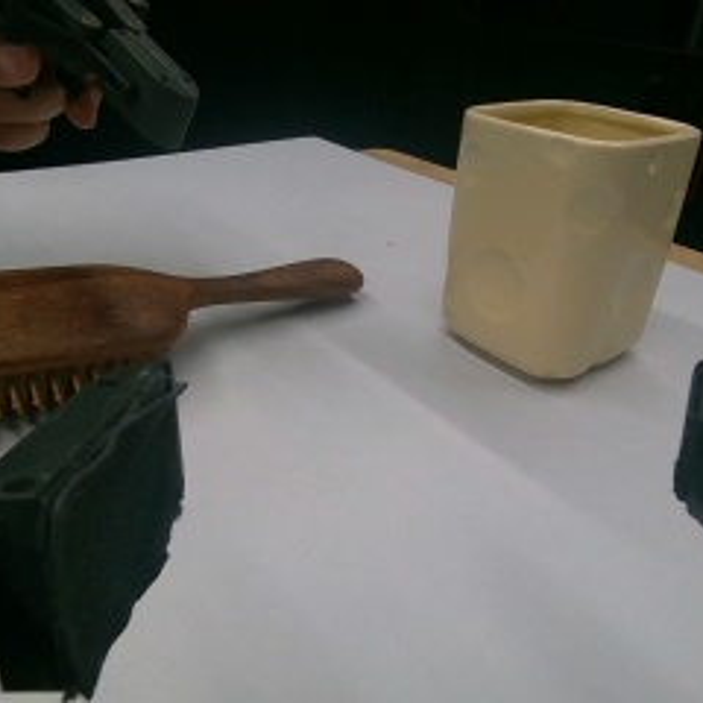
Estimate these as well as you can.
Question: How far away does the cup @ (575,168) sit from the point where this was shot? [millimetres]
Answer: Approx. 239 mm

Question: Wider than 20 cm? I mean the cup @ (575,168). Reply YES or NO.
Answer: NO

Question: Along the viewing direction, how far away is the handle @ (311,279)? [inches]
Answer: Approx. 13.0 in

